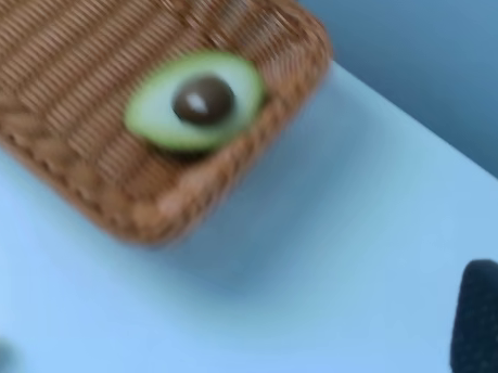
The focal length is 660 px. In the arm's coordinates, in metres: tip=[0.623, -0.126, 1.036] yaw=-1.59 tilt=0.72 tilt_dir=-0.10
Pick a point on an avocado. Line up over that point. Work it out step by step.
Avocado: pixel (198, 101)
Spot straight below the gripper: (128, 318)
Offset right in the picture ≈ 0.039 m
Offset up in the picture ≈ 0.125 m
Picture right, in the arm's axes = (cos(yaw), sin(yaw)) = (cos(-1.59), sin(-1.59)) = (-0.019, -1.000)
Picture up, in the arm's axes = (-sin(yaw), cos(yaw)) = (1.000, -0.019)
Move = offset right × picture right + offset up × picture up = 0.039 × (-0.019, -1.000) + 0.125 × (1.000, -0.019) = (0.124, -0.041) m
Target = tip + move = (0.623, -0.126) + (0.124, -0.041) = (0.747, -0.167) m
Length of the move = √(0.124² + (-0.041)²) = 0.131 m
Lined up before the move (within 0.02 m)? 0.131 ≥ 0.02, so no
